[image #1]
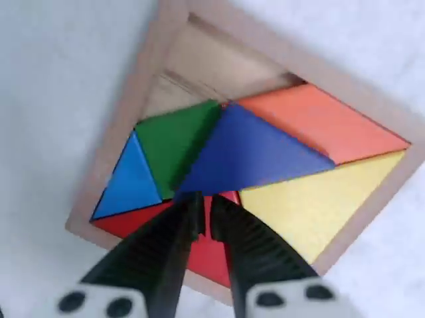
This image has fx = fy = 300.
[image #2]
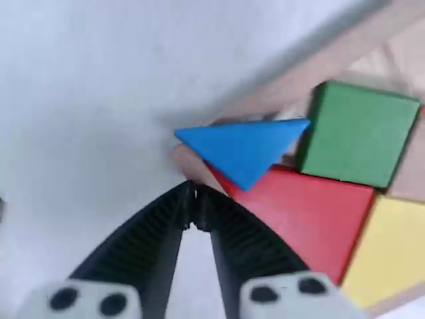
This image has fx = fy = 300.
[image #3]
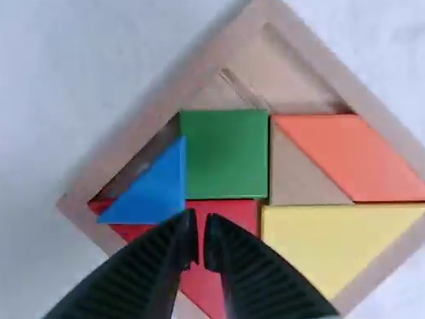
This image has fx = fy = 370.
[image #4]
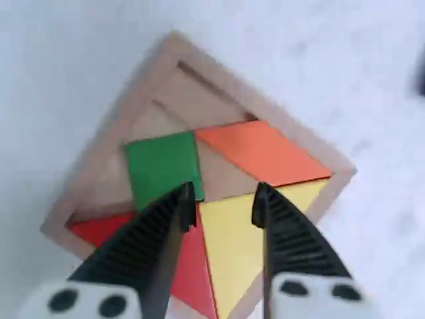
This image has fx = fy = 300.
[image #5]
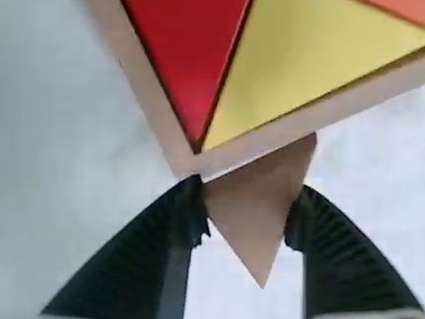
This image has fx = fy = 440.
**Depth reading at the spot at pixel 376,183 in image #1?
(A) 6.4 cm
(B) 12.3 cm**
B

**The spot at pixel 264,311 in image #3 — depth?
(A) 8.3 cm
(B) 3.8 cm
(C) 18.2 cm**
A

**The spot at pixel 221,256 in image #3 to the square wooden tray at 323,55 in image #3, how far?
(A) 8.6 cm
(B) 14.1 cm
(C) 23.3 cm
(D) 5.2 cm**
A

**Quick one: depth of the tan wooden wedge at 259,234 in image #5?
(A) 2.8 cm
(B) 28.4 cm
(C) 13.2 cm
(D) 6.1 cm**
C

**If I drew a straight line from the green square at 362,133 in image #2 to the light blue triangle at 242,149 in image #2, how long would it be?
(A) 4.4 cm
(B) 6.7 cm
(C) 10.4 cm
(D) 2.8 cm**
A

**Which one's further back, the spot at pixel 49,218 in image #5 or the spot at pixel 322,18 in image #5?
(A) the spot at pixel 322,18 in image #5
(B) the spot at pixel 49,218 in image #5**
B

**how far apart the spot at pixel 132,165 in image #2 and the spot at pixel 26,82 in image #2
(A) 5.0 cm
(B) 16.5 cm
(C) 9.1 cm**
A

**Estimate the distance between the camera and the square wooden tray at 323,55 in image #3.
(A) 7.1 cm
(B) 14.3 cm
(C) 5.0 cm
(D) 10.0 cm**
B

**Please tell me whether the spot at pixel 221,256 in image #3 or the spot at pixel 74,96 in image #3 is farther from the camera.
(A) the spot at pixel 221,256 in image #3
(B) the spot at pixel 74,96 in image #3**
B

